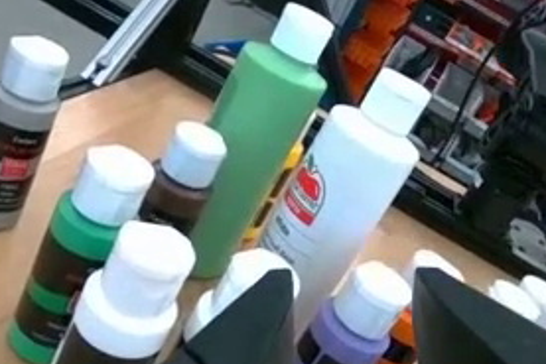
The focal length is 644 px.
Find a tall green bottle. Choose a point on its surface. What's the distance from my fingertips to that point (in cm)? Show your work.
Where the fingertips would meet: at (352, 294), depth ≈ 10.9 cm
Tall green bottle: at (263, 131), depth ≈ 33.7 cm
Ahead = object depth − fingertip depth = 33.7 − 10.9 = 22.8 cm
Right of the fingertips ≈ -2.5 cm
Down from the fingertips ≈ -4.7 cm
Straight-line distance = √(ahead² + right² + down²) = √(22.8² + (-2.5)² + (-4.7)²) = 23.4 cm
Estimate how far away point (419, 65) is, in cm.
225.8
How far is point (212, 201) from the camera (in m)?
0.356
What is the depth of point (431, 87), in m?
2.221
